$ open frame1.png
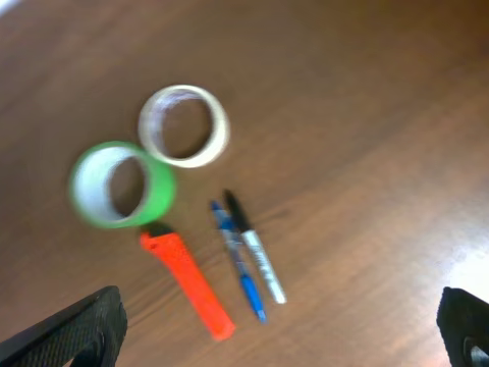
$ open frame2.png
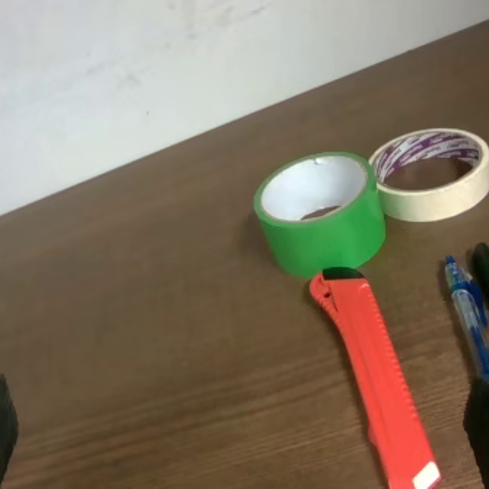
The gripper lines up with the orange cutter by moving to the right.
